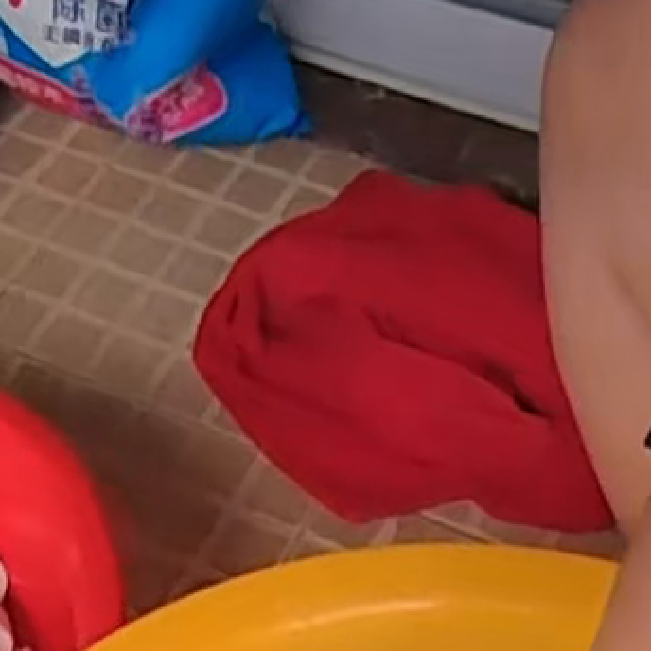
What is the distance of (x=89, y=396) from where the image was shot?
948 millimetres

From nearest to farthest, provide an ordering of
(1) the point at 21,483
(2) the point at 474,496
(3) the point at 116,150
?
1. (1) the point at 21,483
2. (2) the point at 474,496
3. (3) the point at 116,150

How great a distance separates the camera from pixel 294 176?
3.618 ft

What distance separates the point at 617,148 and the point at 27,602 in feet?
1.74

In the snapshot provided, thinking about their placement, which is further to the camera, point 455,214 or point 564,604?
point 455,214

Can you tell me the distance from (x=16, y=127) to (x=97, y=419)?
317 mm

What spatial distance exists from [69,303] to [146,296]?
5.8 cm

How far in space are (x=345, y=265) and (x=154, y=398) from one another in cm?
16.7

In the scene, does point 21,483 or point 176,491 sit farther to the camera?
point 176,491

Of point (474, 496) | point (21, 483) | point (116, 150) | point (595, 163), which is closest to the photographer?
point (595, 163)

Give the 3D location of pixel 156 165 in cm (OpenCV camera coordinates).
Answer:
(-13.6, -12.9, 108.7)

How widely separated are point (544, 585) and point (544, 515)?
433 mm

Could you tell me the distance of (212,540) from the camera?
882 mm

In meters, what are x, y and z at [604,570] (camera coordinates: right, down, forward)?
(0.089, 0.079, 0.440)

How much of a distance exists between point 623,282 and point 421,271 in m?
0.46

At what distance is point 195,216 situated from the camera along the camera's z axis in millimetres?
1067

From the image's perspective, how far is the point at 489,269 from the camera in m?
0.90

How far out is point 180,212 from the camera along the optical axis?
1068mm

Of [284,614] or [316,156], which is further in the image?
[316,156]

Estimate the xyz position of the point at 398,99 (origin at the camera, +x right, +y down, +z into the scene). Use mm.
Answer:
(61, -189, 1139)

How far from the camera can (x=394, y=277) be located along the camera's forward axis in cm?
90.3

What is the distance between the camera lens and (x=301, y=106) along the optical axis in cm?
109.3

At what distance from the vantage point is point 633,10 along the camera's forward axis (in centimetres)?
39.0
